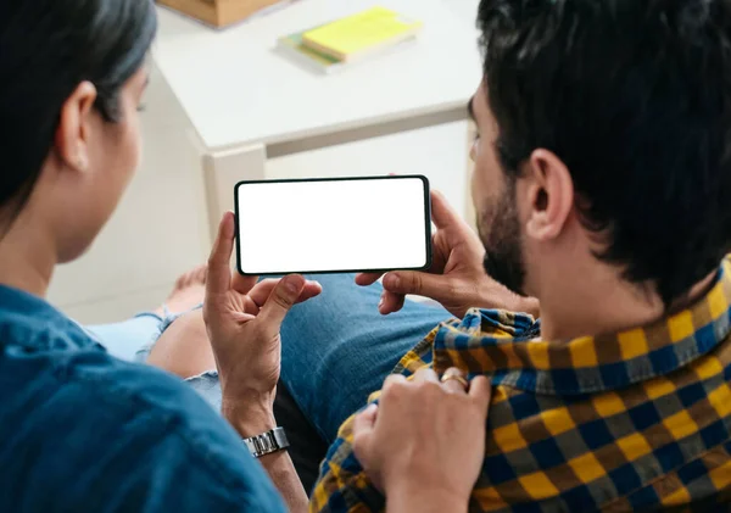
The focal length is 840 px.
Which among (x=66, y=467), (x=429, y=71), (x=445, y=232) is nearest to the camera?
(x=66, y=467)

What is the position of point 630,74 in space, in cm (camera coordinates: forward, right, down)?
(57, 18, -12)

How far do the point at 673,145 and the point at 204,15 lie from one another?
3.05ft

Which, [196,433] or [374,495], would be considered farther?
[374,495]

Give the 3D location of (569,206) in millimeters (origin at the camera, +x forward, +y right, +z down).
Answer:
(628, 152, -37)

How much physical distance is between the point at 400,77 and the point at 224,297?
1.60 feet

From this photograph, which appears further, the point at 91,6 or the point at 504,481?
the point at 504,481

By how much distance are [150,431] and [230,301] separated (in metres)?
0.40

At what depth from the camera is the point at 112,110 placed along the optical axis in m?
0.61

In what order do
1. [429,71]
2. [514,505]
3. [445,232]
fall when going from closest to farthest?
[514,505], [445,232], [429,71]

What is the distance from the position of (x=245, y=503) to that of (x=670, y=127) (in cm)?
38

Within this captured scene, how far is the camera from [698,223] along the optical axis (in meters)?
0.62

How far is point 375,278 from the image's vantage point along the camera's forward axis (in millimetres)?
1001

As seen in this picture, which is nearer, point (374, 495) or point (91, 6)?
point (91, 6)

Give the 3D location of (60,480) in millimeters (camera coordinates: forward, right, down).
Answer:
(494, -179, 131)

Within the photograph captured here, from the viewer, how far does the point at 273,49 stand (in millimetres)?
1283

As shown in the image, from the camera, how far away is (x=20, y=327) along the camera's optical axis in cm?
53

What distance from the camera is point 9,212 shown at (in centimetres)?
58

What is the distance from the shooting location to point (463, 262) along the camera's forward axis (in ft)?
3.14

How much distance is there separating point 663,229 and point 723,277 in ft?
0.37

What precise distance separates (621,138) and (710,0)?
0.11 metres

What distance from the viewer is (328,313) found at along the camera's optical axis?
3.37 feet

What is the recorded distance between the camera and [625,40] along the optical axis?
58 cm
